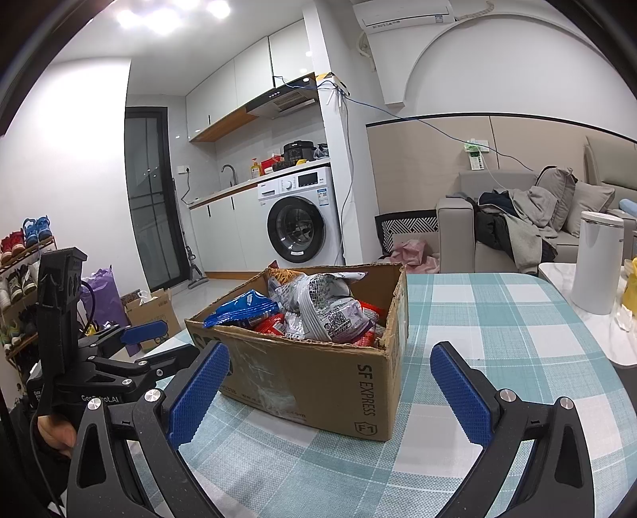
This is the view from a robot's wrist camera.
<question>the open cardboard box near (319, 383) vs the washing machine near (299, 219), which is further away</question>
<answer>The washing machine.</answer>
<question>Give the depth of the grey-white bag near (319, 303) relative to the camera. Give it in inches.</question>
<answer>8.1 inches.</answer>
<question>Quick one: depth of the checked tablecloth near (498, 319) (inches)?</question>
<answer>12.6 inches.</answer>
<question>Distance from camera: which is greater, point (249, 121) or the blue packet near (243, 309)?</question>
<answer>Point (249, 121).</answer>
